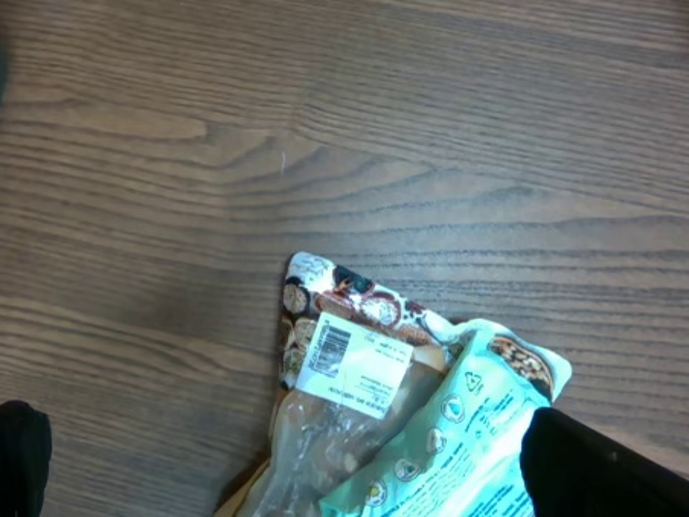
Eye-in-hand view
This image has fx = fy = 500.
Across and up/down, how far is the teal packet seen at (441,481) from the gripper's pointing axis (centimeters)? right 7.3 cm; down 11.6 cm
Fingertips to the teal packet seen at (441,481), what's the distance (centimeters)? ~16.0 cm
